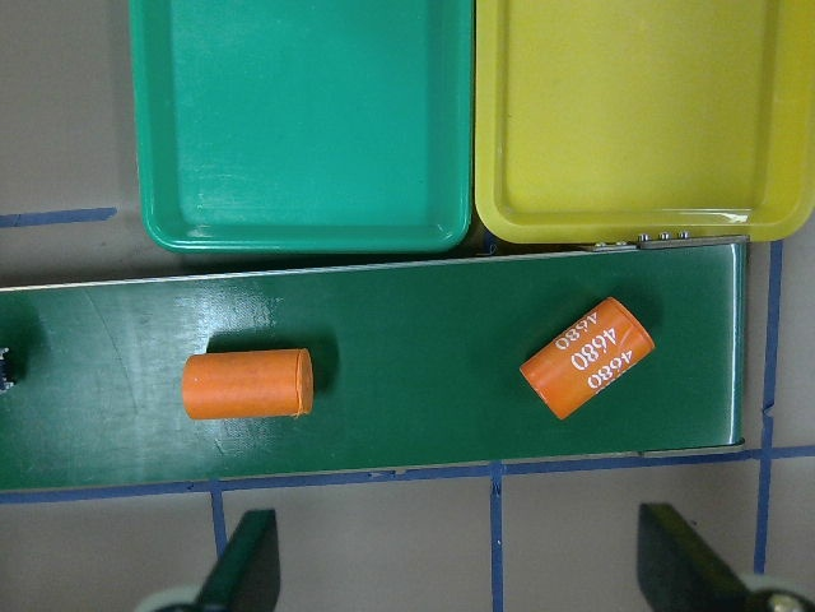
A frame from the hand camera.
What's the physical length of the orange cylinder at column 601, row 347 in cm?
8.3 centimeters.
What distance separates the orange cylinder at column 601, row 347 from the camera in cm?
Depth: 40.1 centimeters.
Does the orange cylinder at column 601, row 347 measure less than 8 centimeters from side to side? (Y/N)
Y.
